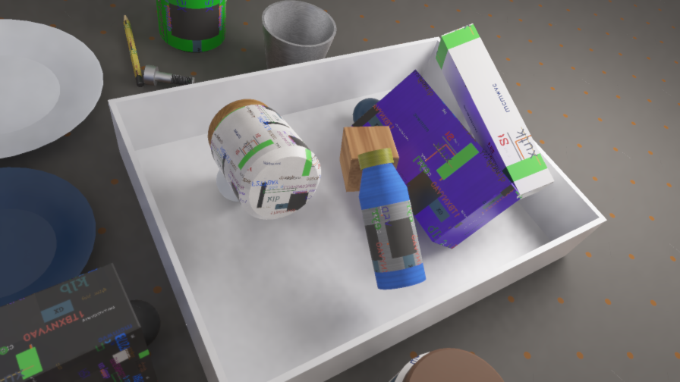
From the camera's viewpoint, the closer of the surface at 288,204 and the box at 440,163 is the surface at 288,204.
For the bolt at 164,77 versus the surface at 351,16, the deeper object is the surface at 351,16.
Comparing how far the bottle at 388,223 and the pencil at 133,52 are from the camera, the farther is the pencil.
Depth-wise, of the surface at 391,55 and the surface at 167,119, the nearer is the surface at 167,119.
